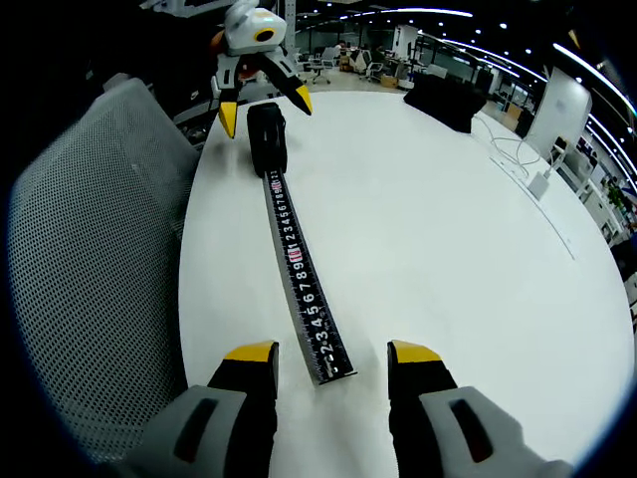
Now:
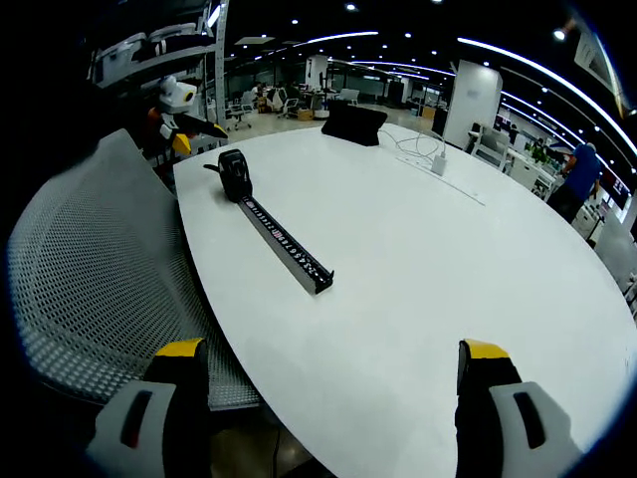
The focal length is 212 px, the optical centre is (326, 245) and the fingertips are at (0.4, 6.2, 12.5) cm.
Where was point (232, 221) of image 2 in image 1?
[249, 202]
